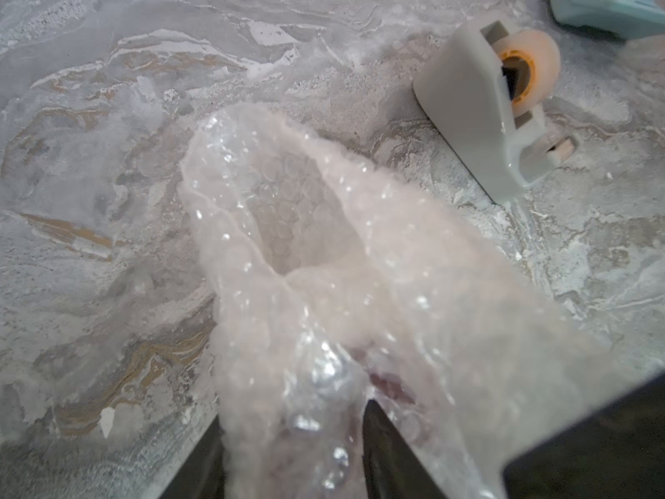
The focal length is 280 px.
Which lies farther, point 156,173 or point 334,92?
point 334,92

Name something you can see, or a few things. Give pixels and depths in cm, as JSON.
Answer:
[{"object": "tape dispenser", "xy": [478, 113], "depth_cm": 20.6}]

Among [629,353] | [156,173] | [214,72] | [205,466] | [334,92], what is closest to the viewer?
[205,466]

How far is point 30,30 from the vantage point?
15.1cm

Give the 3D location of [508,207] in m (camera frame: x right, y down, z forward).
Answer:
(0.137, -0.031, 0.239)

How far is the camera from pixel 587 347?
8.98 inches

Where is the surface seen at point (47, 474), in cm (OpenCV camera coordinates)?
(-13.3, 9.8, 11.3)

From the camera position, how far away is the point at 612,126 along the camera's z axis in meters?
0.30

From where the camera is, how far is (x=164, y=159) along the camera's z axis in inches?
6.31

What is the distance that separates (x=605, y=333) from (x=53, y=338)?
370mm

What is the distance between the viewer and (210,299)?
152 millimetres

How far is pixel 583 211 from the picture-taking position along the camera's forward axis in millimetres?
266

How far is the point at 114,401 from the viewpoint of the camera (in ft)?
0.42

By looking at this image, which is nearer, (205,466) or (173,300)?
(205,466)

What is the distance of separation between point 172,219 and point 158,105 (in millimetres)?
71

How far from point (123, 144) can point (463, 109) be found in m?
0.23

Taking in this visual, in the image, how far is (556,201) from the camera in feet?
0.85

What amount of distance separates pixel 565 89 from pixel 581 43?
6.8 centimetres
